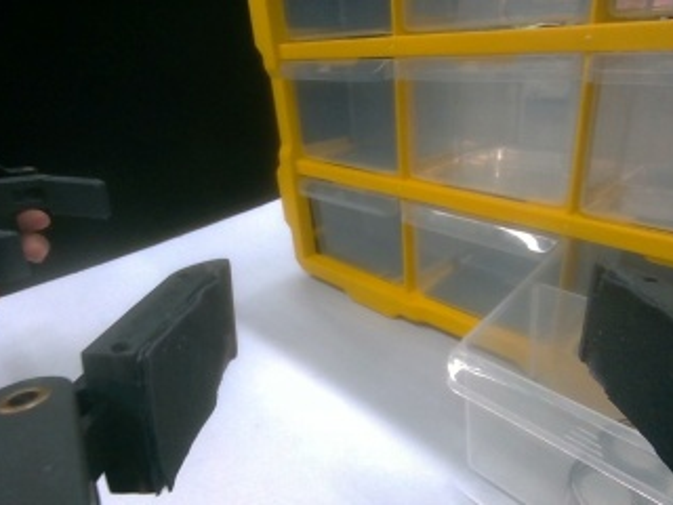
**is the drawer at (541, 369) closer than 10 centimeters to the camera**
No.

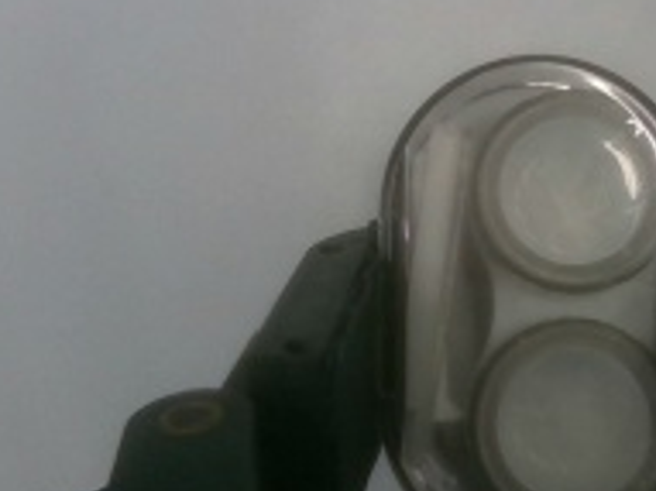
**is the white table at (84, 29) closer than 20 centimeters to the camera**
Yes.

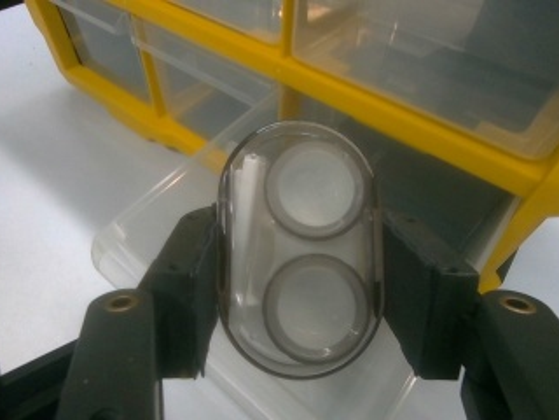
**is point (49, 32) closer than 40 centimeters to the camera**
Yes.

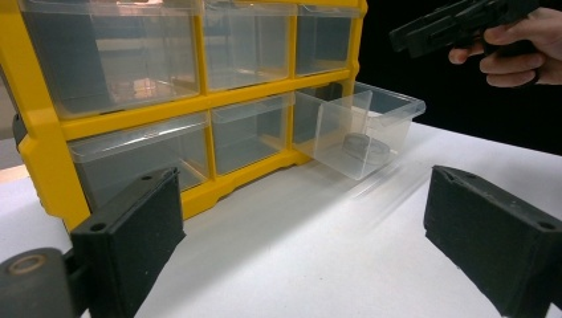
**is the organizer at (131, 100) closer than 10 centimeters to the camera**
No.

